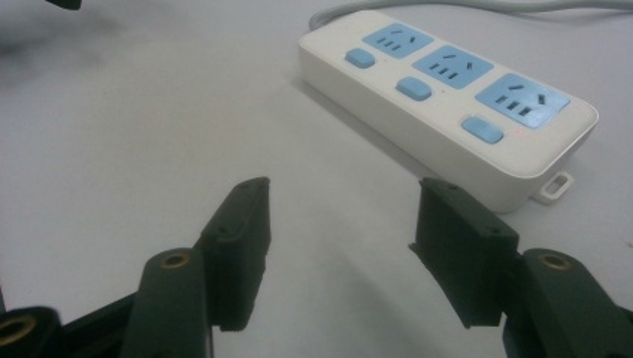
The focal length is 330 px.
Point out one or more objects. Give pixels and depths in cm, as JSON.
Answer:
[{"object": "strip", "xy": [448, 96], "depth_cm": 16.8}]

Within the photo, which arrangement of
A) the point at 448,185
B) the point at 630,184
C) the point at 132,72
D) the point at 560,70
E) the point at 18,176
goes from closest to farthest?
the point at 448,185, the point at 630,184, the point at 18,176, the point at 560,70, the point at 132,72

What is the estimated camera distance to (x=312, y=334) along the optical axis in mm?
128

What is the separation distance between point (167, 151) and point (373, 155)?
12.4 cm

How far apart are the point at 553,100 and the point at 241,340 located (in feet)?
0.601

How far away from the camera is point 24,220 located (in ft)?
0.563

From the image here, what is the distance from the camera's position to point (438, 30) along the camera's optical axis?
0.865ft

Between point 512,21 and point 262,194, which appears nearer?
point 262,194

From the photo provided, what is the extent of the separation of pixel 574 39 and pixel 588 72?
0.043 meters

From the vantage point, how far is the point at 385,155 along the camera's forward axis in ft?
0.604

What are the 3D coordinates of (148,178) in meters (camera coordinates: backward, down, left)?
(-0.185, 0.000, 0.096)

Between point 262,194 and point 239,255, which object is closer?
point 239,255

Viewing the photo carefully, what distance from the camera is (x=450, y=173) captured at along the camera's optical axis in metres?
0.162

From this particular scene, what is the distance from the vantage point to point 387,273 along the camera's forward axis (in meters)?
0.142

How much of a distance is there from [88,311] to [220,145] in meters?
0.105

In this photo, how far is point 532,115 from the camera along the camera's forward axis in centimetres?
15.5

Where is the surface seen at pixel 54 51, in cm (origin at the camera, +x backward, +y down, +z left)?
(-28.5, -11.3, 23.1)

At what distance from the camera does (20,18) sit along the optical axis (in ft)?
1.074
